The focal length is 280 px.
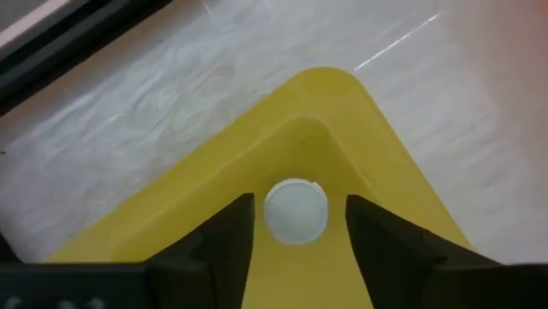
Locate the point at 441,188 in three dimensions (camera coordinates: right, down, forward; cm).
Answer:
(11.0, 2.1, 18.4)

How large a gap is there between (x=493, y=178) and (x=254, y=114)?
16.5 cm

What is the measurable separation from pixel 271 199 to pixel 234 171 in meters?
0.063

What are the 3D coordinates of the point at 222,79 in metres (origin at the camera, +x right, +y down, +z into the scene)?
(-0.035, -0.051, 0.181)

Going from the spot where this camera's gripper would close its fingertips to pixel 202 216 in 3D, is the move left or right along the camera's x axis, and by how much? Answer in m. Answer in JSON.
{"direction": "left", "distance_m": 0.055}

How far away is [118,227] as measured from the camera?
0.561ft

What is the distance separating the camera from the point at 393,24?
0.604 ft

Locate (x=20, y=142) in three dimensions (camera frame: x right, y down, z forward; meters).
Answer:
(-0.162, -0.009, 0.174)

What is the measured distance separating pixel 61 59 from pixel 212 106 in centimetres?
9.6

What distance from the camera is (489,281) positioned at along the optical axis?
0.143 feet

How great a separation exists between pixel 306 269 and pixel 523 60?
0.201 m

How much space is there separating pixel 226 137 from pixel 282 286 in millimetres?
100

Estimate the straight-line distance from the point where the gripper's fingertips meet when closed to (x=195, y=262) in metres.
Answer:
0.059

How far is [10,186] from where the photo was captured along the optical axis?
0.172m

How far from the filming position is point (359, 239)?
3.64 inches

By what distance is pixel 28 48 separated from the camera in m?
0.166

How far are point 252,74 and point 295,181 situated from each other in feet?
0.317

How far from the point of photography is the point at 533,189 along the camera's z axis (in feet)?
0.608

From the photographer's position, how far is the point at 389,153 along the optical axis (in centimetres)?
17.9

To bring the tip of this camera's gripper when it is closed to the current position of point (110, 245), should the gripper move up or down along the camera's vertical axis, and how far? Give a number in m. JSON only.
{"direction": "down", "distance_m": 0.035}

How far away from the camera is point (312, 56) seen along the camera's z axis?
18.3 centimetres

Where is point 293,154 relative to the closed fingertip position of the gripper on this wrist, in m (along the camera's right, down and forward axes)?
(0.000, -0.021, 0.060)
